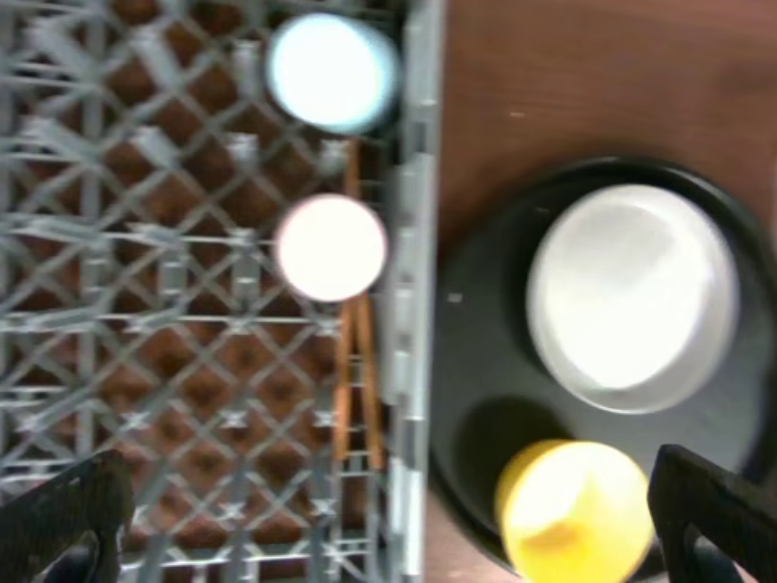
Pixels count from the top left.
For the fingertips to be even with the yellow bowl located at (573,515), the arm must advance 233 millimetres.
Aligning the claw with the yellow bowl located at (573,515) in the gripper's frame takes 145 millimetres to the right and 279 millimetres down.
